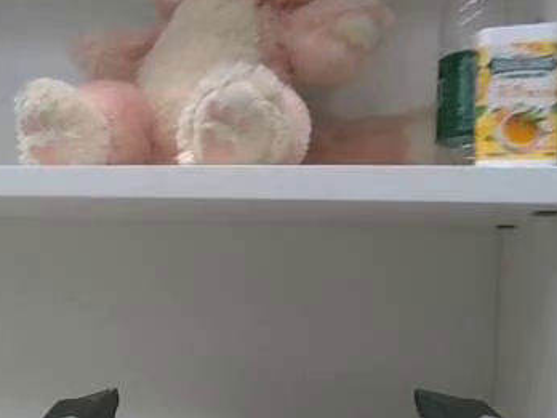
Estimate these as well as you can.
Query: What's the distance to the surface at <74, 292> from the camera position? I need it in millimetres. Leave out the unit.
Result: 608
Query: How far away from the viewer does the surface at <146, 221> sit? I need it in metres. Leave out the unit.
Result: 0.559
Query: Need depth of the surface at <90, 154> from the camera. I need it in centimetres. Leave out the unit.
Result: 40.0
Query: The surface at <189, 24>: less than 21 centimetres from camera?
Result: no
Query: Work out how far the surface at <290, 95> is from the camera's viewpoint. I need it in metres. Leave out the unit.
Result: 0.385
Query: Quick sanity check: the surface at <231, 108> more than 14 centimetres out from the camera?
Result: yes
